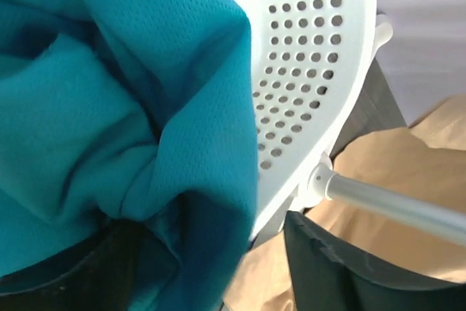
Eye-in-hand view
- What's the range from the camera to the cloth at (441, 162)?
- In this image, the depth of the cloth at (441, 162) is roughly 371mm.
- what sideways move puts the gripper in line with the cloth at (441, 162)?
- Compared with the fingertips, the cloth at (441, 162) sits off to the side by 247mm to the right.
